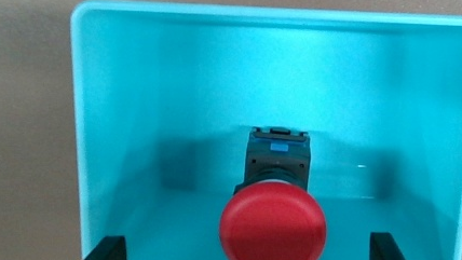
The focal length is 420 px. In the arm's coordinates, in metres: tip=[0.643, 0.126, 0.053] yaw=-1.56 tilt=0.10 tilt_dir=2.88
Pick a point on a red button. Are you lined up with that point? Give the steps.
Red button: at (273, 233)
Spot straight below the gripper: (250, 244)
Gap right in the image: about 0.010 m
Gap up in the image: about 0.009 m
Image right, in the arm's axes = (cos(yaw), sin(yaw)) = (cos(-1.56), sin(-1.56)) = (0.011, -1.000)
Image up, in the arm's axes = (-sin(yaw), cos(yaw)) = (1.000, 0.011)
Move = gap right * image right + gap up * image up = 0.010 * (0.011, -1.000) + 0.009 * (1.000, 0.011) = (0.009, -0.010) m
New position = tip + move = (0.643, 0.126) + (0.009, -0.010) = (0.652, 0.116) m
Length of the move = sqrt(0.009^2 + (-0.010)^2) = 0.013 m
Lined up (within 0.02 m)? 0.013 < 0.02, so yes
